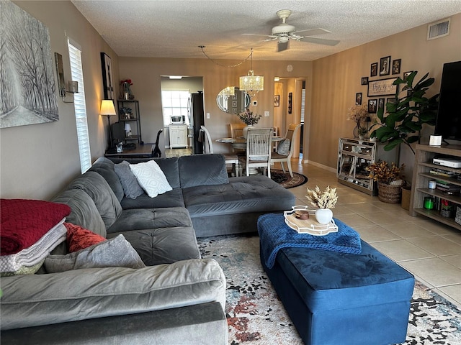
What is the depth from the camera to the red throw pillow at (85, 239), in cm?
145.9
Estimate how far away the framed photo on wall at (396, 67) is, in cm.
463.7
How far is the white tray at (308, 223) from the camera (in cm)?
215.0
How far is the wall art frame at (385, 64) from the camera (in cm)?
486.3
